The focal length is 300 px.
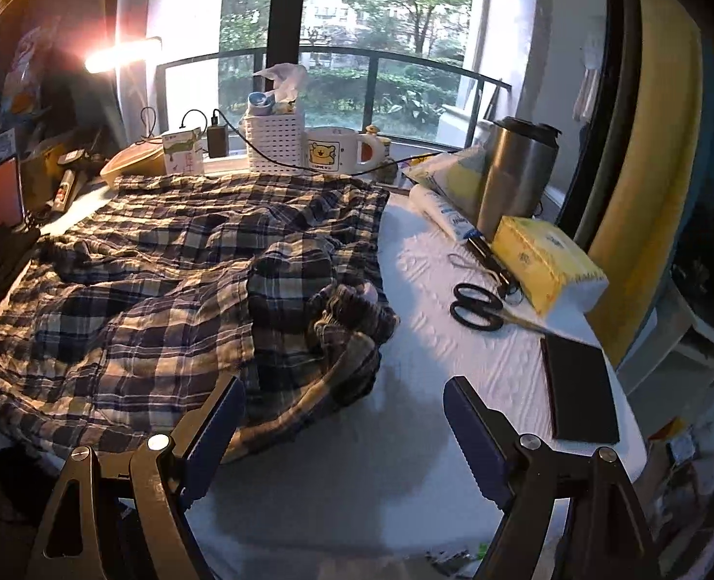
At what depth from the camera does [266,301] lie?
0.190m

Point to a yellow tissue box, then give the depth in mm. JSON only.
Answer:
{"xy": [546, 259], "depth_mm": 245}

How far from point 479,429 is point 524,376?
0.515ft

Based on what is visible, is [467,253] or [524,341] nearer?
[524,341]

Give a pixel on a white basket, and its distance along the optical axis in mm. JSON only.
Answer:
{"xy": [274, 139], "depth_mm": 431}

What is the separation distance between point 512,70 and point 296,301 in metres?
2.288

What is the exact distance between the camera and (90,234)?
0.299 m

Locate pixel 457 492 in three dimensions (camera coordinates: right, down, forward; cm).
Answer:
(6.0, 11.6, 13.7)

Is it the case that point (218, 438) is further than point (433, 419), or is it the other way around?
point (433, 419)

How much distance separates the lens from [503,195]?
12.33 inches

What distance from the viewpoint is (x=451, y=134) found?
1955mm

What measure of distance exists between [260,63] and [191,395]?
207.2cm

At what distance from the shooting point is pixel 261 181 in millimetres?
384

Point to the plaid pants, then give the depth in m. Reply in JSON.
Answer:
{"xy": [191, 289], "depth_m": 0.220}

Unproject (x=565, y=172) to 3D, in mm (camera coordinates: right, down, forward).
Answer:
(1321, -751, 1448)

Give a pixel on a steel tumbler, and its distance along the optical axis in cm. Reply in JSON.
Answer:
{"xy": [516, 173], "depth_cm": 29.0}

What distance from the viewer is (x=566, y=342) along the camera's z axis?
221 mm

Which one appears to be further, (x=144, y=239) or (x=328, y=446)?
(x=144, y=239)

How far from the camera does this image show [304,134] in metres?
0.449

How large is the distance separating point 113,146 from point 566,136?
2.121 m

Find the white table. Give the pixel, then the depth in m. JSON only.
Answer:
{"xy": [444, 357], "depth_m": 0.213}

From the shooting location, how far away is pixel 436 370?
0.203 metres

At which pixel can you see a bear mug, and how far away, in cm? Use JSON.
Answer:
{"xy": [332, 151], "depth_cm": 45.2}
